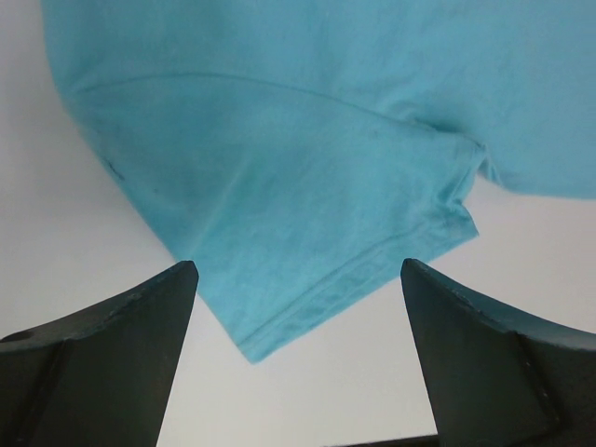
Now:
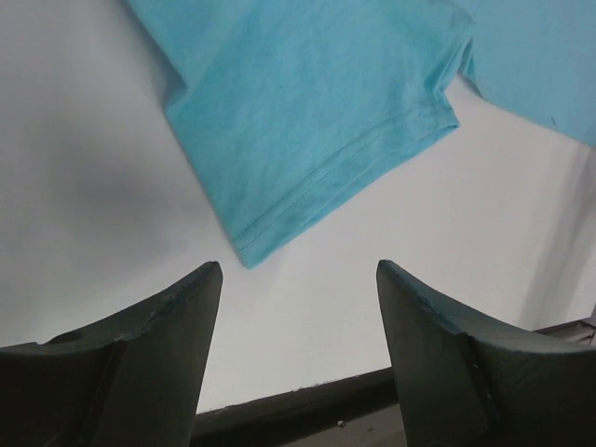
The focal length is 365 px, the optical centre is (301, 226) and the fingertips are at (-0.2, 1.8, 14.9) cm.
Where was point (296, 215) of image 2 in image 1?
[294, 323]
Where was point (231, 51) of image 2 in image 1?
[227, 214]
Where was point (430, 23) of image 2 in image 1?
[431, 155]
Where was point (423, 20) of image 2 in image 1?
[422, 153]
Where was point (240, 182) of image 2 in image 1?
[241, 304]
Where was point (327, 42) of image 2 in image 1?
[319, 187]
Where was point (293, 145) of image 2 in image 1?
[289, 272]
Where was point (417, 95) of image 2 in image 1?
[429, 208]
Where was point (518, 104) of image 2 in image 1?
[570, 188]
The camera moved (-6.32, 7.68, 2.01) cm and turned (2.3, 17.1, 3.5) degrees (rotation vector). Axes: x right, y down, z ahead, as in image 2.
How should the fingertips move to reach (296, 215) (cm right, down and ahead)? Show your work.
In image 1: (294, 323)
Lens distortion: small
Without the rotation = (294, 323) rotated by (-2.3, -17.1, -3.5) degrees = (187, 348)
Shift in y = 348 − 215 = 133 px
Pixels from centre = 348 − 226 = 122 px
Depth = (focal length × move down − pixels from centre × move ahead) ÷ shift = (365 × 7.68 − 122 × 2.01) ÷ 133 = (2803.2 − 245.22) ÷ 133 = 2557.98 ÷ 133 = 19.2 cm
Right of the camera = (x − centre x) × depth ÷ focal length = (296 − 301) × 19.2 ÷ 365 = -0.3 cm
Down from the camera = (y − centre y) × depth ÷ focal length = (215 − 226) × 19.2 ÷ 365 = -0.6 cm
Offset = (right, down, depth) − fingertips = (-0.3, -0.6, 19.2) − (-0.2, 1.8, 14.9) = (-0.1, -2.4, 4.3) cm
Would the fingertips close on that exact spot? no
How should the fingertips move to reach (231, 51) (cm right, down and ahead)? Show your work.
In image 1: (227, 214)
Lens distortion: small
Without the rotation = (227, 214) rotated by (-2.3, -17.1, -3.5) degrees = (102, 237)
Shift in y = 237 − 51 = 186 px
Pixels from centre = 237 − 226 = 11 px
Depth = (focal length × move down − pixels from centre × move ahead) ÷ shift = (365 × 7.68 − 11 × 2.01) ÷ 186 = (2803.2 − 22.11) ÷ 186 = 2781.09 ÷ 186 = 15.0 cm
Right of the camera = (x − centre x) × depth ÷ focal length = (231 − 301) × 15.0 ÷ 365 = -2.9 cm
Down from the camera = (y − centre y) × depth ÷ focal length = (51 − 226) × 15.0 ÷ 365 = -7.2 cm
Offset = (right, down, depth) − fingertips = (-2.9, -7.2, 15.0) − (-0.2, 1.8, 14.9) = (-2.7, -9.0, 0.1) cm
Would the fingertips close on that exact spot? no
